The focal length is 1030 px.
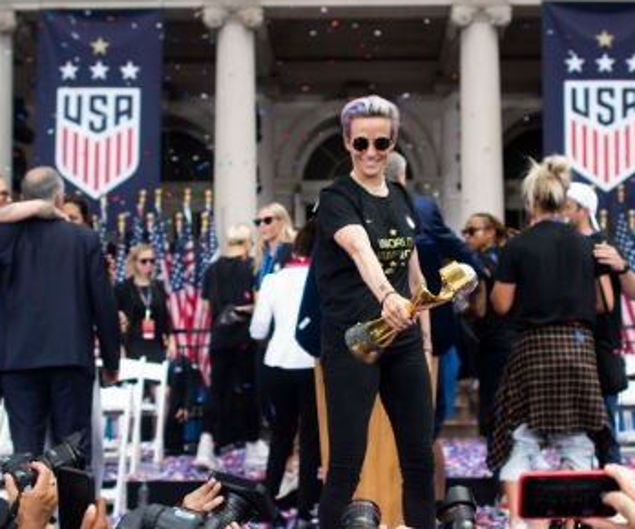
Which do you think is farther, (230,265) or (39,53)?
(39,53)

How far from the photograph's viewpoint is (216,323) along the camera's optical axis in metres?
9.15

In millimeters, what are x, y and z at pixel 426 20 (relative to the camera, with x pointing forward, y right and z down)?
(19647, 2077, -4660)

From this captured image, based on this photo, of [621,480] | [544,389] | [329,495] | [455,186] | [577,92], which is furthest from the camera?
[455,186]

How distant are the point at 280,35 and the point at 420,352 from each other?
17134 mm

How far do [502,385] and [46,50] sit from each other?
1315 cm

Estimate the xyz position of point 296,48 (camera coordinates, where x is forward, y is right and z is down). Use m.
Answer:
(21.61, -0.43, -4.51)

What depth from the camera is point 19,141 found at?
75.0 ft

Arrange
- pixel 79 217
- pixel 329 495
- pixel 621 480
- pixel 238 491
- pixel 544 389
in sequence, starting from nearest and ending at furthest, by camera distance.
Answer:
pixel 621 480
pixel 238 491
pixel 329 495
pixel 544 389
pixel 79 217

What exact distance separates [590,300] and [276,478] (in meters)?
2.62

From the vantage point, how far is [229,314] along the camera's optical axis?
8.88 meters

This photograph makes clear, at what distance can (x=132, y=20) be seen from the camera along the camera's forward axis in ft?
55.0

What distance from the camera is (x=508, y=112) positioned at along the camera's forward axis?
22.8 m

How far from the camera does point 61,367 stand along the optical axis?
5.55 meters

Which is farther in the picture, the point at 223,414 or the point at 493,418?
the point at 223,414

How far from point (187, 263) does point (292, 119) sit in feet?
29.6

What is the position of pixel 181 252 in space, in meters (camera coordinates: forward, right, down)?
(14.58, -1.89, -0.17)

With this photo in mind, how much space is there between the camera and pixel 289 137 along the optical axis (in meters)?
22.7

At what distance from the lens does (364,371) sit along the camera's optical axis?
4.27m

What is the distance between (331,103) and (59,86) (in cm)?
783

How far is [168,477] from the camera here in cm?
846

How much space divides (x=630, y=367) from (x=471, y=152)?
28.2 feet
